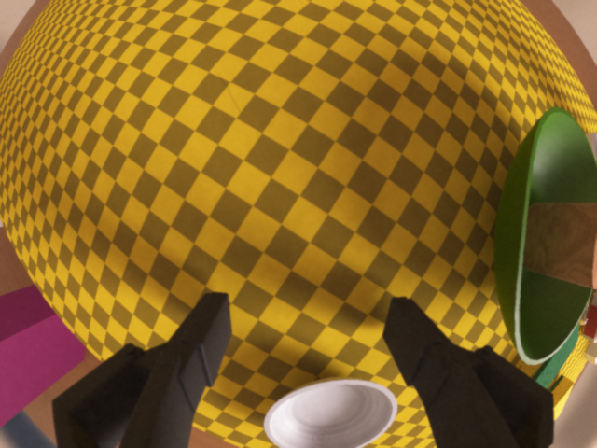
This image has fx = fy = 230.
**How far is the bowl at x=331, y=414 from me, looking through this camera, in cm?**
11.2 centimeters.

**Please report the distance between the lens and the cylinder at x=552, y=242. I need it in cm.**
8.0 centimeters.

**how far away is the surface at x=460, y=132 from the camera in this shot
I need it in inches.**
4.2 inches.

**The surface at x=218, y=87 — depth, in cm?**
10.3 centimeters.

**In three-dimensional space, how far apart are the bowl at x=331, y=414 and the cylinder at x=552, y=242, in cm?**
17.3 centimeters.

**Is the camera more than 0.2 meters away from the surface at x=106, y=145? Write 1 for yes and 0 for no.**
0

